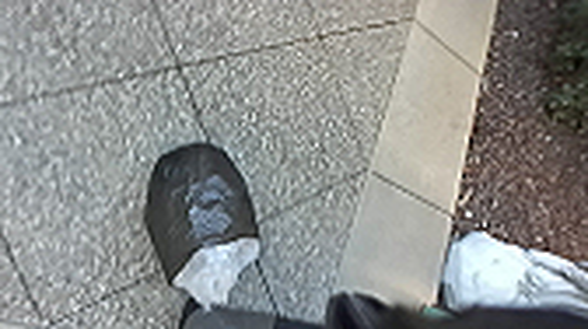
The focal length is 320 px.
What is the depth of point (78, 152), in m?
0.843
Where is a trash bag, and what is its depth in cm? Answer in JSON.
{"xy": [204, 229], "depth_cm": 72.8}
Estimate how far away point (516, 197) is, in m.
1.823
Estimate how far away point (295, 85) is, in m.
1.161
